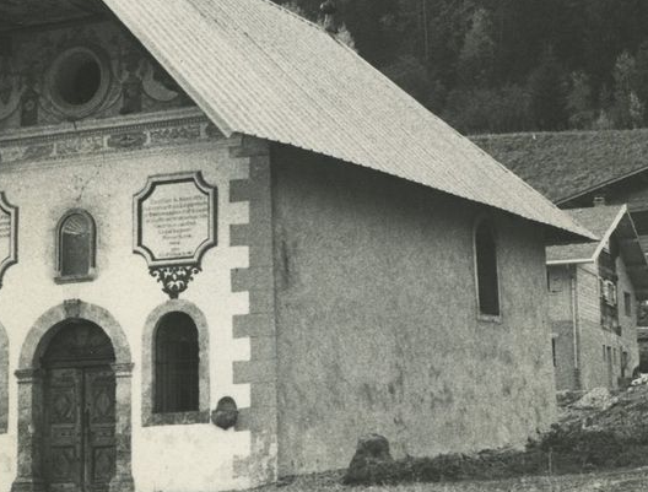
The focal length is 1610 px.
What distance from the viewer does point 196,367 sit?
64.3 feet

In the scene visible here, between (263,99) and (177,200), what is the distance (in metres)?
1.74

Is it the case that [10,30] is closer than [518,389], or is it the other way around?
[10,30]

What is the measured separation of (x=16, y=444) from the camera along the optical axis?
20242mm

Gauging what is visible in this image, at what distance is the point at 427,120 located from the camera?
90.7 feet

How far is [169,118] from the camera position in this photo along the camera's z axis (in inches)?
786

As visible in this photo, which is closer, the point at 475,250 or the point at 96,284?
the point at 96,284

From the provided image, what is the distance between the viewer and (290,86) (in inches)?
831

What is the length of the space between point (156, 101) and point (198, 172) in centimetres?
117

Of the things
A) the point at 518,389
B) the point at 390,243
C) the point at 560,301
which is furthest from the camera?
the point at 560,301

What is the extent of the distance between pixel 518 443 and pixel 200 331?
27.7 feet

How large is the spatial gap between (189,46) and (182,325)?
11.2 feet

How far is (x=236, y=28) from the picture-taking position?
75.2ft

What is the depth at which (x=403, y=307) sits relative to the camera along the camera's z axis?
22.4m

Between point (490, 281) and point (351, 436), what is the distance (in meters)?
6.12

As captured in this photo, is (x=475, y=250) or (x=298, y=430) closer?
(x=298, y=430)

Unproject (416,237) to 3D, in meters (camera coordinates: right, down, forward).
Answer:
(1.33, -0.12, 23.04)

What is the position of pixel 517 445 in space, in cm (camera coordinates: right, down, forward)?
(308, 318, 2581)

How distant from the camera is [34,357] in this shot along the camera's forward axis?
20299mm

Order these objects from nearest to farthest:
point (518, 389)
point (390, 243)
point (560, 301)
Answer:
1. point (390, 243)
2. point (518, 389)
3. point (560, 301)

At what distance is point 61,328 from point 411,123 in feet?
25.0

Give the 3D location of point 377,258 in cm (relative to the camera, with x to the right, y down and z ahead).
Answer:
(72, 16, 2176)

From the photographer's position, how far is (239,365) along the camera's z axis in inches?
748
